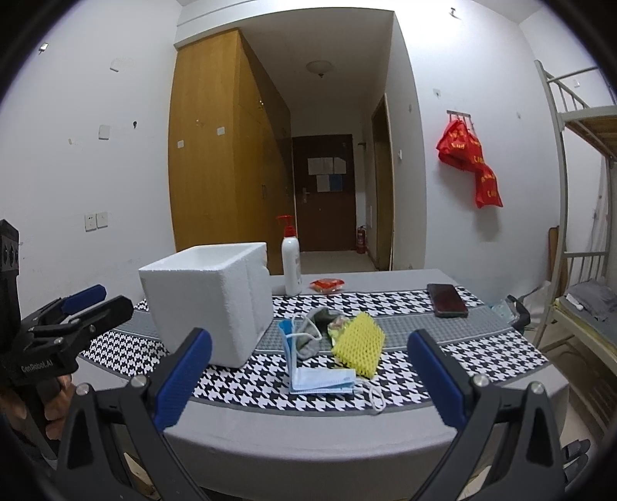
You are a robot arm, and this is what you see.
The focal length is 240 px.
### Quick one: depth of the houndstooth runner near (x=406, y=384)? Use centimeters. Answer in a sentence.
Along the camera's viewing axis, the houndstooth runner near (x=406, y=384) is 27.3 centimeters out.

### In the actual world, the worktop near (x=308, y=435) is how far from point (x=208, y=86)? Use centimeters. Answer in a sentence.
Measured point to point, the worktop near (x=308, y=435) and point (x=208, y=86) are 206.6 centimeters apart.

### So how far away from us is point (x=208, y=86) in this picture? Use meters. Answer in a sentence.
Point (x=208, y=86) has a depth from the camera of 1.330 meters.

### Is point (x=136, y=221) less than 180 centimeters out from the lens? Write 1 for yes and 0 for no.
1

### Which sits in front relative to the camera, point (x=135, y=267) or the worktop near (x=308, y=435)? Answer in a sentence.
Between point (x=135, y=267) and the worktop near (x=308, y=435), the one that comes first in depth is the worktop near (x=308, y=435).

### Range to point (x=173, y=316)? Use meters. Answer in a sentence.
Seen from the camera, point (x=173, y=316) lies at a depth of 0.321 meters.

